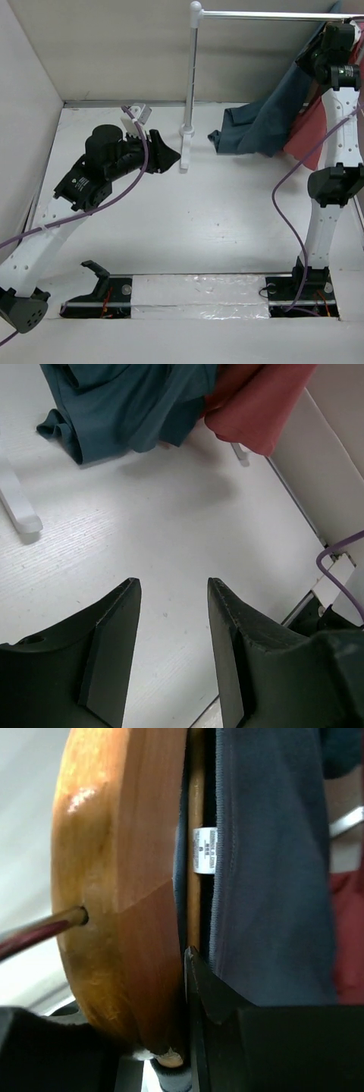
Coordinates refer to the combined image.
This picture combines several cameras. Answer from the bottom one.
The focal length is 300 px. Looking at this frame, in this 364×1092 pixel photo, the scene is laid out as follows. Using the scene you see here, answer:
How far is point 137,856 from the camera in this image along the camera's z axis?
0.08m

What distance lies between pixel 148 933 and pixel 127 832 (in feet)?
0.09

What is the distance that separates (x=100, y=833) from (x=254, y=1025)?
5.2cm

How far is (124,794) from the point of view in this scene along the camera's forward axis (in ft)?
0.23

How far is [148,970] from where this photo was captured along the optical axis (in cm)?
8.3

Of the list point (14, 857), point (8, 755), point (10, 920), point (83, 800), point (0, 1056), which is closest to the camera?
point (0, 1056)

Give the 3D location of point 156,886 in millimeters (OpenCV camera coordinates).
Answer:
(-8, -7, 91)

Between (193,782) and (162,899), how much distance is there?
3.11 inches

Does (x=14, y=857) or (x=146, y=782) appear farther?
(x=14, y=857)

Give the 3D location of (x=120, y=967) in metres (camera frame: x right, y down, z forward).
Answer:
(-0.015, 0.014, 0.072)

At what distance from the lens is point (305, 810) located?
233 millimetres

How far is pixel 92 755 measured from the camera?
0.07 m

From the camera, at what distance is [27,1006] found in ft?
2.48

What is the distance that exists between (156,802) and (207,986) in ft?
0.19

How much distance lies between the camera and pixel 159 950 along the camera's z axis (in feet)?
0.30

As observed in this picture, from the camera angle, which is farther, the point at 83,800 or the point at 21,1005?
the point at 21,1005

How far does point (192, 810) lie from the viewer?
14.9cm

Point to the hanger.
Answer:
(118, 880)
